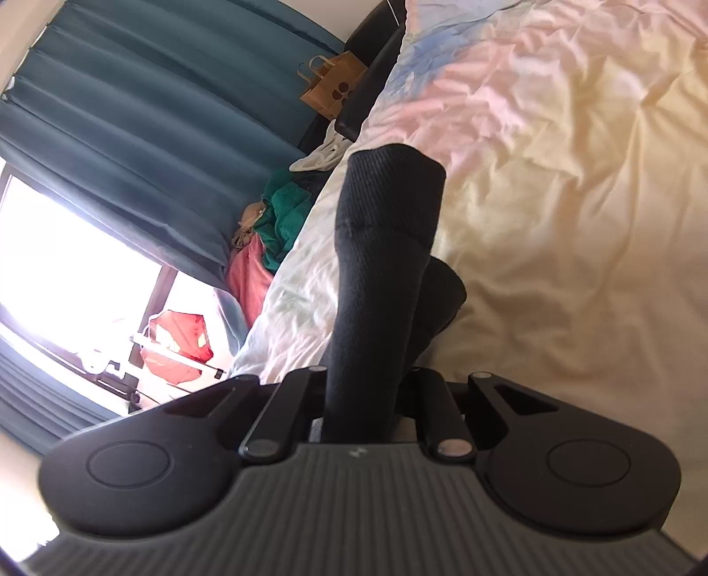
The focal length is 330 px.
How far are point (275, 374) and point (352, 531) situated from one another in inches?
17.12

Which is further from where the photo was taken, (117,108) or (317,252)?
(117,108)

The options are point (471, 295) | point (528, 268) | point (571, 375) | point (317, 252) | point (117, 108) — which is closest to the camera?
point (571, 375)

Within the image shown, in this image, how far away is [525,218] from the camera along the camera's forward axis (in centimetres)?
22.5

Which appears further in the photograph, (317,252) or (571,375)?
(317,252)

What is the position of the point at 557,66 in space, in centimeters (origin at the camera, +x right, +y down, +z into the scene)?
(19.5, -20.9, 23.6)

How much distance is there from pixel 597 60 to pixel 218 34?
1728 mm

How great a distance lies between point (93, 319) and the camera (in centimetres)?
142.6

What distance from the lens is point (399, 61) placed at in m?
0.639

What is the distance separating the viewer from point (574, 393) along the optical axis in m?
0.139

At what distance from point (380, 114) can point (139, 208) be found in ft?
3.878

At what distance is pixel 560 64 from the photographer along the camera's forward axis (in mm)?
232

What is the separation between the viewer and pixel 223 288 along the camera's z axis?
1265 mm

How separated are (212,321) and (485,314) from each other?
4.172 ft

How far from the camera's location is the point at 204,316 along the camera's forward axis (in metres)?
1.244

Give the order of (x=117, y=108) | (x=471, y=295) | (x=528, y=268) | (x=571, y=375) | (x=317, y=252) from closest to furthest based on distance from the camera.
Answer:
(x=571, y=375), (x=528, y=268), (x=471, y=295), (x=317, y=252), (x=117, y=108)

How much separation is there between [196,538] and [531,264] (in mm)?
226

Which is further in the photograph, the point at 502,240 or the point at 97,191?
the point at 97,191

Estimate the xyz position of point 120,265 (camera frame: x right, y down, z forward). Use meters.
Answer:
(-1.322, -0.064, 1.463)

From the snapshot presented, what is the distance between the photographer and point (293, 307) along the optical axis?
50.0 centimetres

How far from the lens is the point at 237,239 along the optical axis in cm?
137.6

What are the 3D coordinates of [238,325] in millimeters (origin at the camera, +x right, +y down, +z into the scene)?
(-487, 194, 1241)

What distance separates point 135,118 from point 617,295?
5.743 feet
